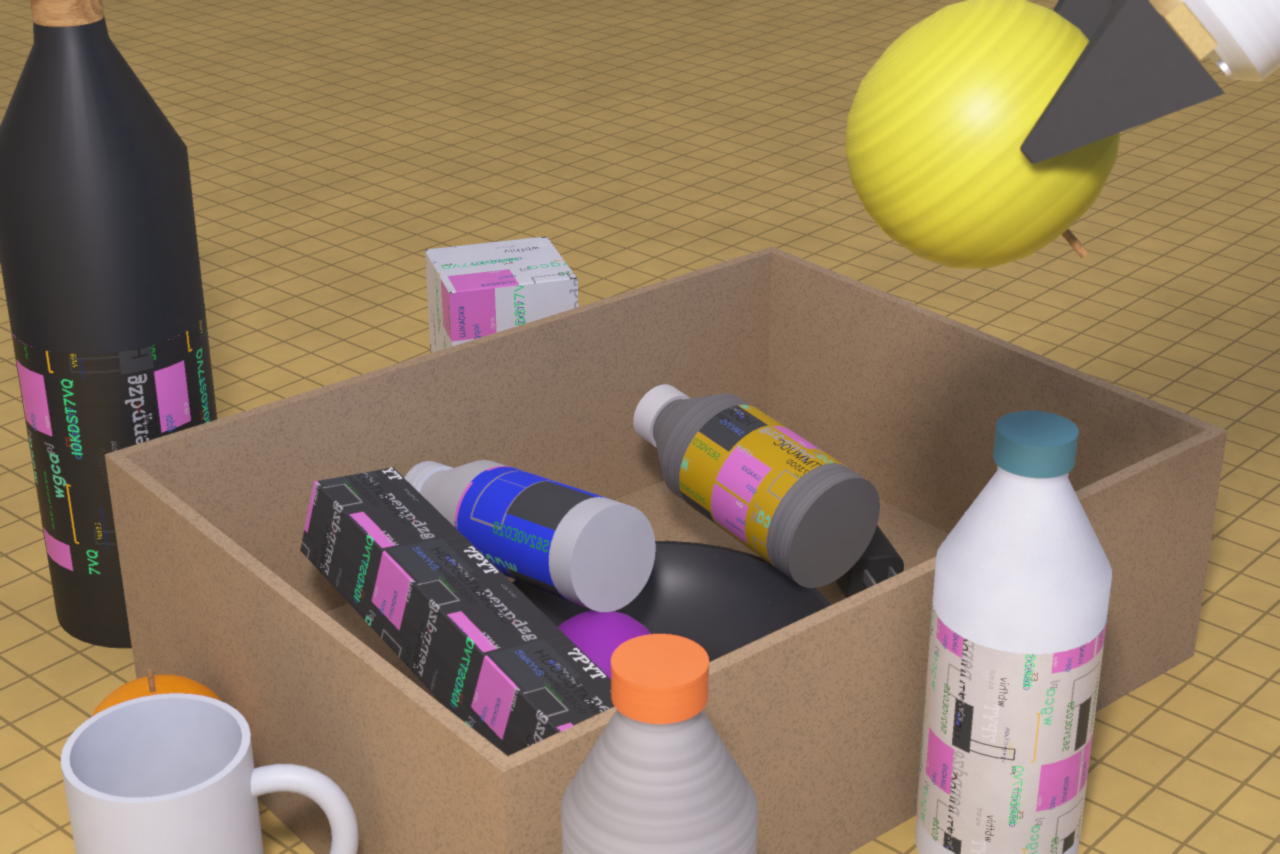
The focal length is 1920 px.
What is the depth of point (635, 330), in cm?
101.7
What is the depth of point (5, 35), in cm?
194.6
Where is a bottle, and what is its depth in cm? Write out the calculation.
Pixel: (1014, 656)
Opposite edges: (930, 628), (1103, 642)
Span in the image = sqrt((1103 - 930)**2 + (642 - 628)**2) = 174 px
Actual span ~ 6.5 cm
Distance = focal length * actual span / span in the image = 1920 * 6.5 / 174 = 71.7 cm
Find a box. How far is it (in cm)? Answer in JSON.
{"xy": [449, 611], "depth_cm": 77.7}
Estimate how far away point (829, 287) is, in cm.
103.5
